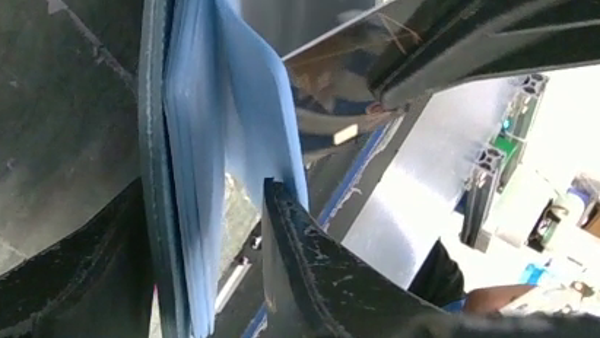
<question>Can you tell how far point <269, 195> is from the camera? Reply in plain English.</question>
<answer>The estimated depth of point <269, 195> from the camera is 130 millimetres.</answer>
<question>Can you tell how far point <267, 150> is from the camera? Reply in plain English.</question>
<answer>The estimated depth of point <267, 150> from the camera is 144 millimetres.</answer>
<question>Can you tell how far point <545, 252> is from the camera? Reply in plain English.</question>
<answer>The estimated depth of point <545, 252> from the camera is 1082 millimetres.</answer>
